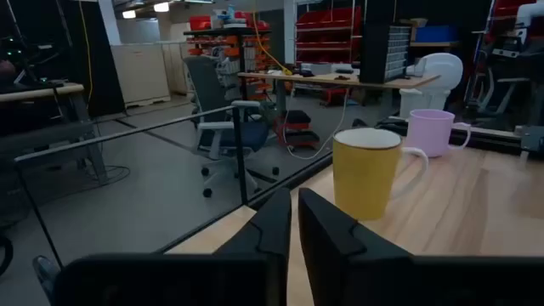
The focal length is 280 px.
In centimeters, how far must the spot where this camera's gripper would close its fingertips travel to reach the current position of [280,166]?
233.0

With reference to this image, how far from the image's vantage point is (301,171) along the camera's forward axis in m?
0.531

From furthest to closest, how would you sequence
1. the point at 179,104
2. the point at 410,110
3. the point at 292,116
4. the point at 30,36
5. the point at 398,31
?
the point at 179,104, the point at 30,36, the point at 292,116, the point at 410,110, the point at 398,31

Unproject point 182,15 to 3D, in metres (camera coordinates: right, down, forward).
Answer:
(-1.734, -2.650, 5.183)

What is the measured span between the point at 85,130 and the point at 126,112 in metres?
2.276

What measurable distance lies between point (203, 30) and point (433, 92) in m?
2.360

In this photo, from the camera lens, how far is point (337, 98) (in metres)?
4.025

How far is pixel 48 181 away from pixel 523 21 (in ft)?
12.086

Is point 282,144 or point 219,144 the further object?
point 282,144

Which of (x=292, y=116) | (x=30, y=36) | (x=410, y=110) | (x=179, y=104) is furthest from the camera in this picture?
(x=179, y=104)

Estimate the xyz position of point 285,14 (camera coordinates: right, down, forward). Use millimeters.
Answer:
(196, -2418, 4682)

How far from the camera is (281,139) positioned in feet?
9.261

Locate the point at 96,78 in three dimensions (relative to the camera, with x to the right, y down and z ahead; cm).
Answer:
(-248.9, -107.8, 382.8)

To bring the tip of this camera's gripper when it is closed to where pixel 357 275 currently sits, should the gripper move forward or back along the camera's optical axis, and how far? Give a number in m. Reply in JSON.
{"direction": "back", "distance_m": 0.055}

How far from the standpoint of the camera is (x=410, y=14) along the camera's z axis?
3451 mm

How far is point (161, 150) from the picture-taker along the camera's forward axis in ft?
9.831

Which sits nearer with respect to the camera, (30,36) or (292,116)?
(292,116)

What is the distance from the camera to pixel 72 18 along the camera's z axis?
3.483 meters

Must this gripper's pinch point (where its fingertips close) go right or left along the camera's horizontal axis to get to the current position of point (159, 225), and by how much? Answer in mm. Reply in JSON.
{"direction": "left", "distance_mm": 750}

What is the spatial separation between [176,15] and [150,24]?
555 mm

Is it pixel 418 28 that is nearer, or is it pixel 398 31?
pixel 398 31

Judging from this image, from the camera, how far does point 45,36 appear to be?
3.265 meters

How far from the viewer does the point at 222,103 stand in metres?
2.162

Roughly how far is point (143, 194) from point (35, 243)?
0.693 meters

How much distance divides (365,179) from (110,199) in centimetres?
223.7

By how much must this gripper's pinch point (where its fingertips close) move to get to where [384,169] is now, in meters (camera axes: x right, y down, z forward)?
(0.130, -0.001, 0.237)

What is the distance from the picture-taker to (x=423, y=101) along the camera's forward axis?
236.4 cm
